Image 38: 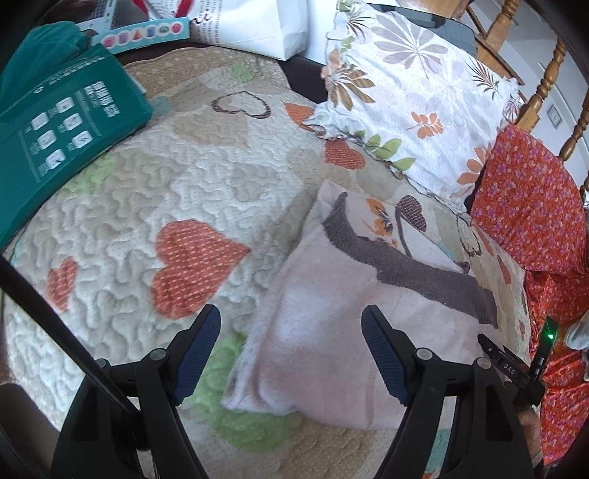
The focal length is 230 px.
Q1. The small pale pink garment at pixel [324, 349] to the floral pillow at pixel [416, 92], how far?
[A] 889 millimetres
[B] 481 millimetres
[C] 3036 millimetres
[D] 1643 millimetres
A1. [B]

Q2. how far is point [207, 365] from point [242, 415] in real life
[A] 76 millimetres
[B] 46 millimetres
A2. [B]

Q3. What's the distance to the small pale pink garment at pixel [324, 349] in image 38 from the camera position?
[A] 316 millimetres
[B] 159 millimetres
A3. [B]

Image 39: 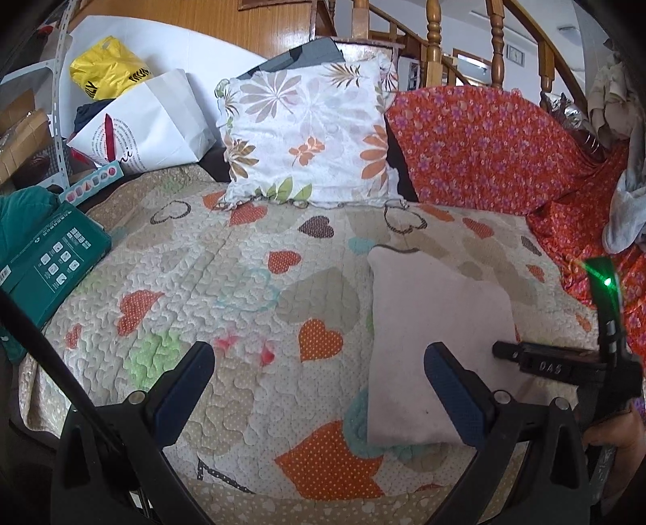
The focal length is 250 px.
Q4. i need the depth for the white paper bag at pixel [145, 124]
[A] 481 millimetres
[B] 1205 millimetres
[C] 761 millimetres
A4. [A]

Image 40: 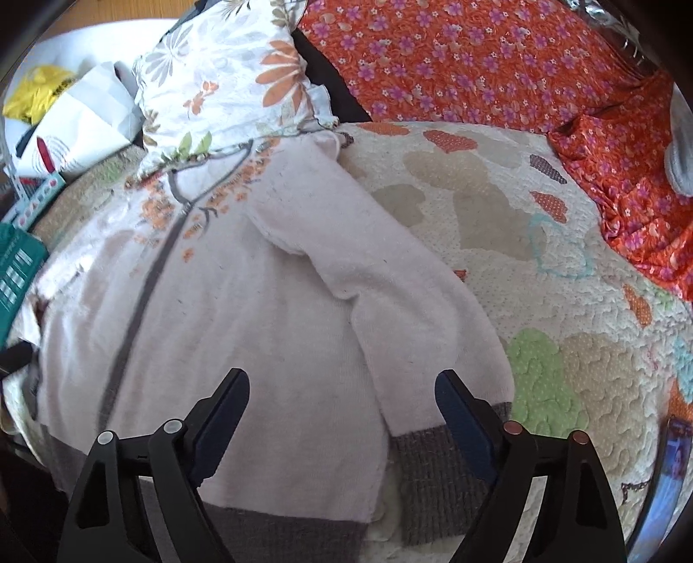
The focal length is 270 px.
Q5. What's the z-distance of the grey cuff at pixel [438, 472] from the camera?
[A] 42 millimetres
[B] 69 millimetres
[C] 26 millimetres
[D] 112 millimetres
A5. [D]

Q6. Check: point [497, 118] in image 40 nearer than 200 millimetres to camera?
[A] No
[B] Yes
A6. [A]

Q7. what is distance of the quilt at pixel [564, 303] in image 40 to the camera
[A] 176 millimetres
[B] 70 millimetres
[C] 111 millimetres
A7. [A]

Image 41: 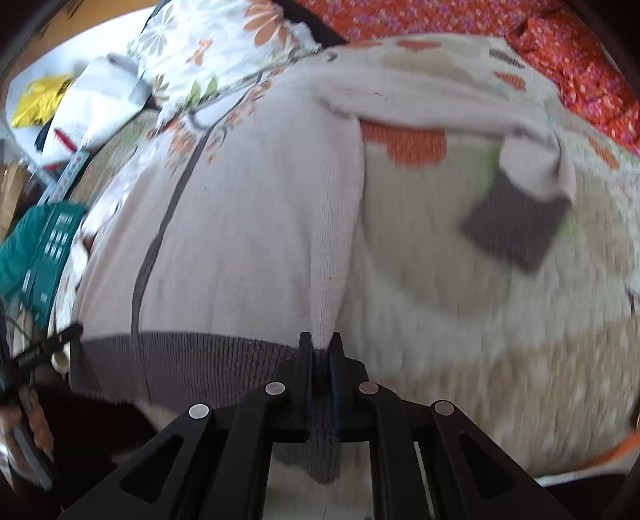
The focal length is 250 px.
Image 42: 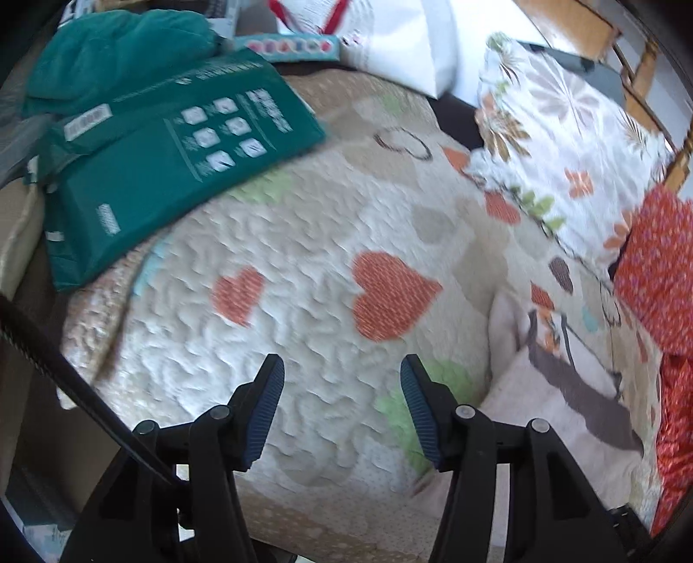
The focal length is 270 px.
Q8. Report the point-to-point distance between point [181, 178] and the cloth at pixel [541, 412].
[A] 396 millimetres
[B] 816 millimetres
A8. [A]

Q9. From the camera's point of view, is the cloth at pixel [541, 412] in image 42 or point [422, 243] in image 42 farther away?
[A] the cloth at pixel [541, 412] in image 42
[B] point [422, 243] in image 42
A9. [B]

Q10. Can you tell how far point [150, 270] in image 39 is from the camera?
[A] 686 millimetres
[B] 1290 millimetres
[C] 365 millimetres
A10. [C]

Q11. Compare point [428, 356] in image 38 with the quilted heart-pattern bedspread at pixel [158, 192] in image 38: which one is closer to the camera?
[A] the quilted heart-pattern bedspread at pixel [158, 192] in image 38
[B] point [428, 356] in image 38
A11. [B]

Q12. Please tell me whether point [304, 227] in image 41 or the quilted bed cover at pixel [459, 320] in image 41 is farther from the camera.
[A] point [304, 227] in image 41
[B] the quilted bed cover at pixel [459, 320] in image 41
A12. [A]

